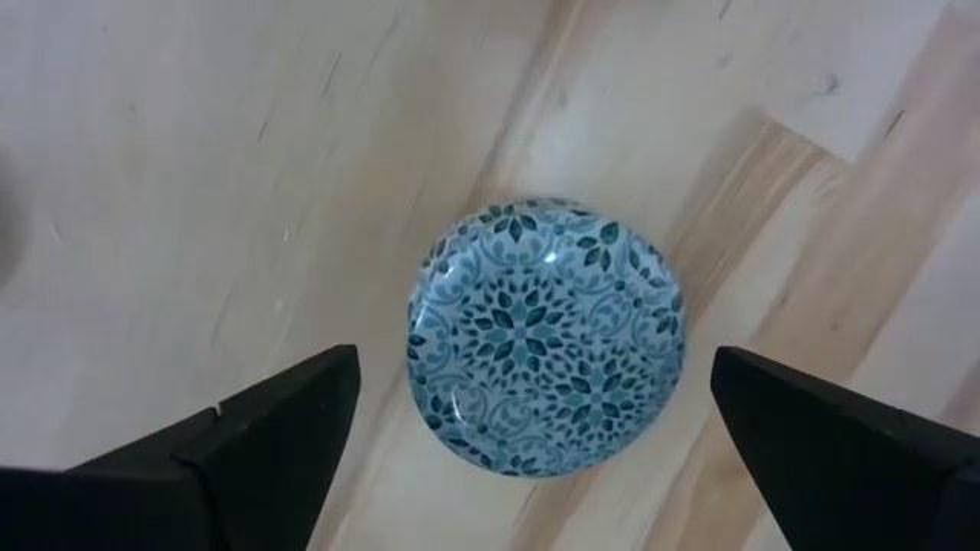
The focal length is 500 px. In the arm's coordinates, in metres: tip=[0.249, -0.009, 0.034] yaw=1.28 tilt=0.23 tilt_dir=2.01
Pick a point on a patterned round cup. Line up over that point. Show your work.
Patterned round cup: at (545, 306)
Where the gripper would land: (540, 367)
Gap right in the image: about -0.002 m
Gap up in the image: about 0.016 m
Image right, in the arm's axes = (cos(yaw), sin(yaw)) = (cos(1.28), sin(1.28)) = (0.287, 0.958)
Image up, in the arm's axes = (-sin(yaw), cos(yaw)) = (-0.958, 0.287)
Move = gap right * image right + gap up * image up = -0.002 * (0.287, 0.958) + 0.016 * (-0.958, 0.287) = (-0.016, 0.003) m
Goal = tip + move = (0.249, -0.009) + (-0.016, 0.003) = (0.233, -0.006) m
Length of the move = sqrt((-0.016)^2 + 0.003^2) = 0.016 m
Already lined up (within 0.02 m)? 0.016 < 0.02, so yes
